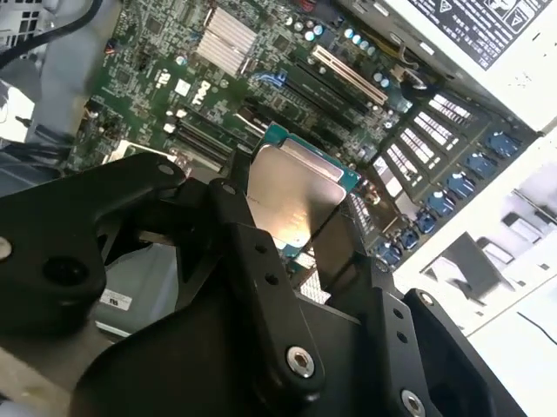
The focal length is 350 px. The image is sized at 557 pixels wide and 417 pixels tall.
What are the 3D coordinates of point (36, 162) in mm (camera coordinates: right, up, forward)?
(-284, 54, 400)

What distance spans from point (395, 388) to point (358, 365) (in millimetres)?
11

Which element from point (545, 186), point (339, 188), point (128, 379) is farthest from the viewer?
point (545, 186)

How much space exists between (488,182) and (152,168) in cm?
23.1

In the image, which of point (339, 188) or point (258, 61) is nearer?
point (339, 188)

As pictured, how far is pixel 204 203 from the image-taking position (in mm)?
106

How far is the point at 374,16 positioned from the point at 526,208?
34.7 cm

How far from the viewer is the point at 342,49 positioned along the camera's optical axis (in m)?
0.33

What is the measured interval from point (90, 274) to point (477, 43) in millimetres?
219

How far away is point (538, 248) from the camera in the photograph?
0.48 metres

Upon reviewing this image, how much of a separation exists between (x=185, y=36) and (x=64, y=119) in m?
0.17

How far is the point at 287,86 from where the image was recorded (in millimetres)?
342

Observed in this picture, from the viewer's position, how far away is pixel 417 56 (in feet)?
0.94

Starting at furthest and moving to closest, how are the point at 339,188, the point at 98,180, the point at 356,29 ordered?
1. the point at 356,29
2. the point at 339,188
3. the point at 98,180

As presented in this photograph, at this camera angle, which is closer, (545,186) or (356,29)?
(356,29)

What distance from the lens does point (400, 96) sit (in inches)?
13.70

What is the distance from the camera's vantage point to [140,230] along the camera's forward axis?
3.87 inches

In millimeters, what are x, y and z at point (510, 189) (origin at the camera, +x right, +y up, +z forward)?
(160, 12, 234)

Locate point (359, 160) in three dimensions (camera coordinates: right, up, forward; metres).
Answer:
(0.092, 0.054, 0.386)

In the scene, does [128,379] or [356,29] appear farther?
[356,29]

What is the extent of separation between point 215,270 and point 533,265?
22.56 inches

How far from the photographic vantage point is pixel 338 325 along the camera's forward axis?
86 millimetres

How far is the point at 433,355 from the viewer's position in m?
0.10
